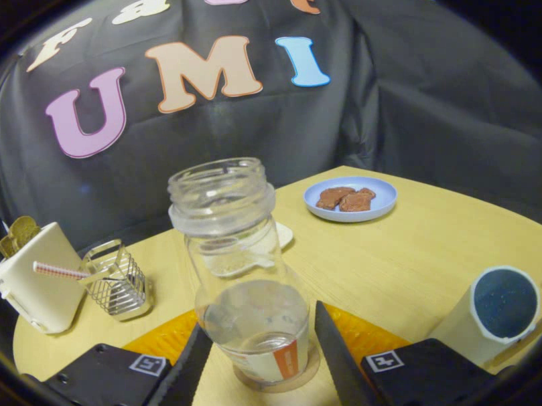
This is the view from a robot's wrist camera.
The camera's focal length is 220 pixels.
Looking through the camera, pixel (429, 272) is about 21.4 cm away.
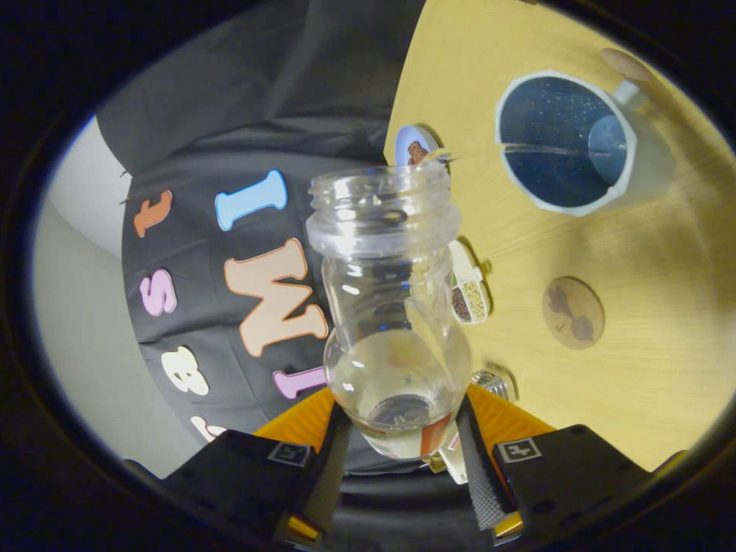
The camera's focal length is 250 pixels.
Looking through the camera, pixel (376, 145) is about 76.4 cm away.
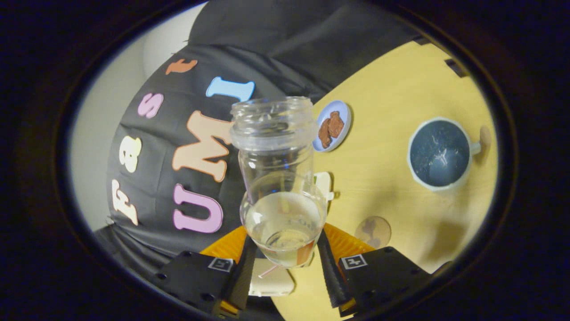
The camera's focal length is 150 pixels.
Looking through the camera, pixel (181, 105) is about 58.0 cm away.
